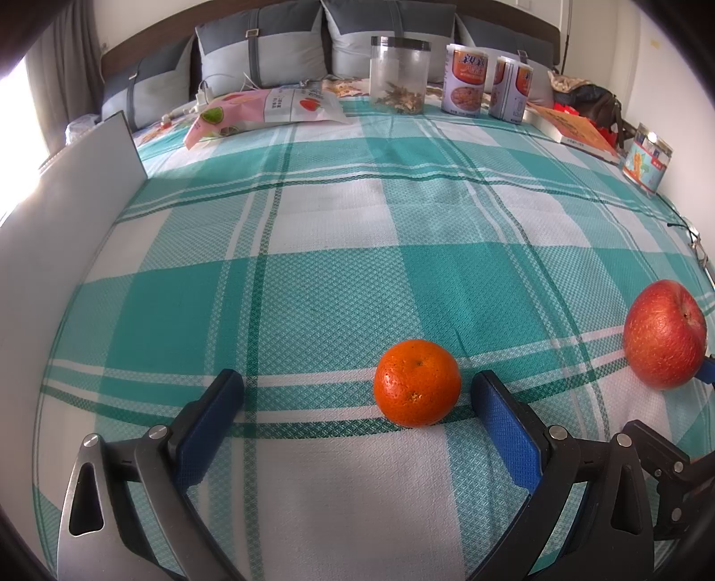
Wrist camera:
Does the gap between the lens and the teal checked bedspread at [313, 286] exceed 22 cm? Answer yes or no.
no
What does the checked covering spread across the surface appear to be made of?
Woven fabric
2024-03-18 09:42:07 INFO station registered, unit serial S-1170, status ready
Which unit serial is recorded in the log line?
The recorded unit serial is S-1170.
Q: distance between the surface at [396, 115] and the orange at [417, 381]?
35.3 cm
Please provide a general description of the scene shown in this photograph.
A gripper with two blue-padded jaws is positioned over a surface covered with a checked cloth, with a small citrus fruit between the jaws and a red apple to the right. Cans, a clear jar, a pink package and other items rest farther back. Grey cushions are lined up along the far edge.
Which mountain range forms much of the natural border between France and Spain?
The Pyrenees
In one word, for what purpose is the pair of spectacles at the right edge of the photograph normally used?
Seeing
How far do you reckon the surface at [315, 108] is from the teal checked bedspread at [313, 286]?
26.1 cm
